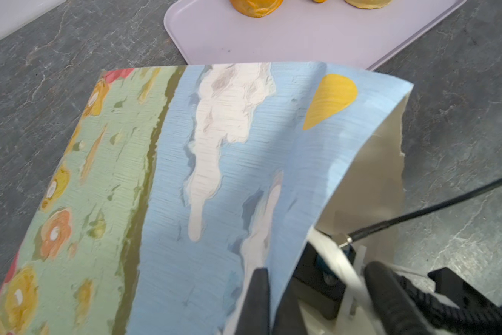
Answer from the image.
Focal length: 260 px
Aligning the claw with the lilac tray @ (332, 32) in the gripper frame takes 101 mm right and 51 mm up.
